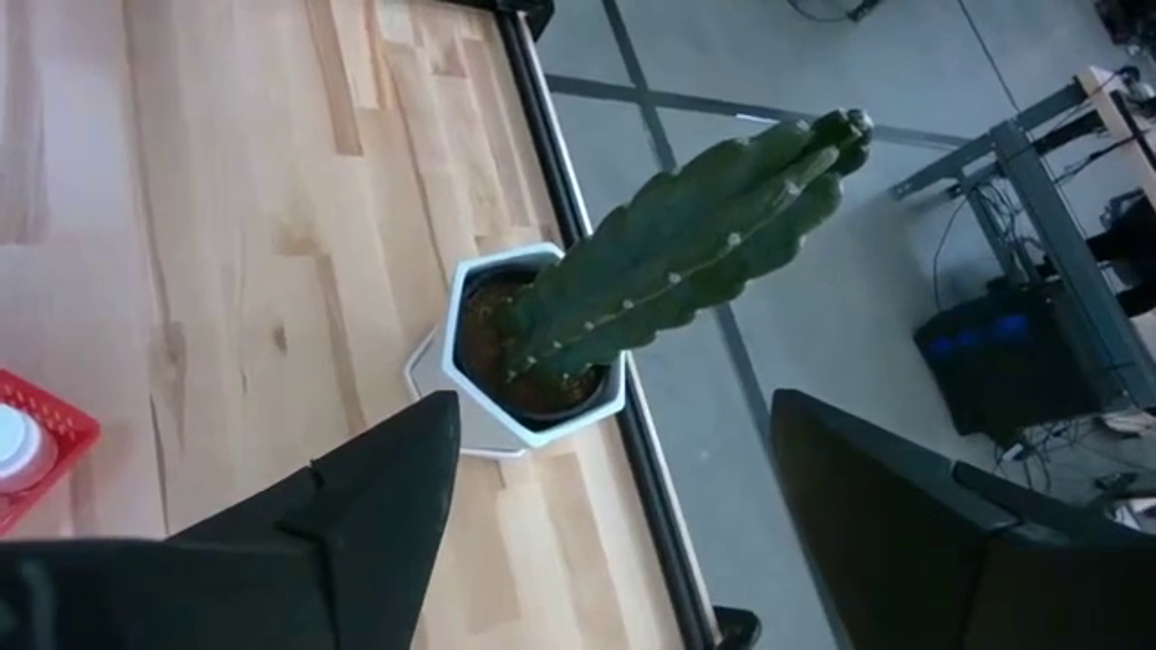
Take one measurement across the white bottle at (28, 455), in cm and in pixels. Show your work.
True size ≈ 3.8 cm
Edge pixels: (28, 416), (28, 486)
Size in pixels = 486 − 416 = 70 px
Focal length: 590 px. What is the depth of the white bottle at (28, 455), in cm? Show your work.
Distance = focal length × true size ÷ size in pixels = 590 × 3.8 ÷ 70 = 32.0 cm
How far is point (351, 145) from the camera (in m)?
0.529
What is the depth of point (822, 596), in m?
1.808
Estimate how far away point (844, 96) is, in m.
3.076
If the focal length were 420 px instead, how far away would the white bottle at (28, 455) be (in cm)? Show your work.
Distance = focal length × true size ÷ size in pixels = 420 × 3.8 ÷ 70 = 22.8 cm
